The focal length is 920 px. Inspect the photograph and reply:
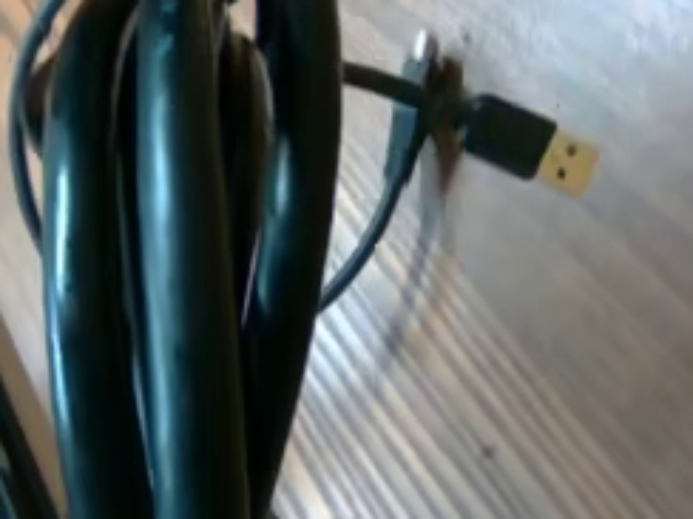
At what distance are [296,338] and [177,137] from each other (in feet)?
0.072

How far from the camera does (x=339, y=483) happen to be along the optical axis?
0.336m

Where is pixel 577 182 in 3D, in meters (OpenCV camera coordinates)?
(0.069, -0.024, 0.296)

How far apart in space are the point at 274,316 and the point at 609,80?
0.792ft

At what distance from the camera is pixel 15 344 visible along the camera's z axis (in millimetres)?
468

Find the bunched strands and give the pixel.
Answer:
[171,239]

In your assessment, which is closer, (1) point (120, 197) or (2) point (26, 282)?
(1) point (120, 197)

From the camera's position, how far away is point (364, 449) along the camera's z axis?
0.331m

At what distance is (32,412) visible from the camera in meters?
0.452

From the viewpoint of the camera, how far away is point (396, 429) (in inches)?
12.80

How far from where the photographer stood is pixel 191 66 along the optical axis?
0.213 feet

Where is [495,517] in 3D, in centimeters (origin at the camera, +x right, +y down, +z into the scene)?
(4.4, 7.9, 30.0)

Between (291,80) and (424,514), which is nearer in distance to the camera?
(291,80)

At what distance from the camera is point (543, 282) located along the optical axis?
30.0 centimetres

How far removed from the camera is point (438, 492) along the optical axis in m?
0.313

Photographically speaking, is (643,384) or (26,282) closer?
(643,384)

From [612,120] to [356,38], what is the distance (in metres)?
0.106

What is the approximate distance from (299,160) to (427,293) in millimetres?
249
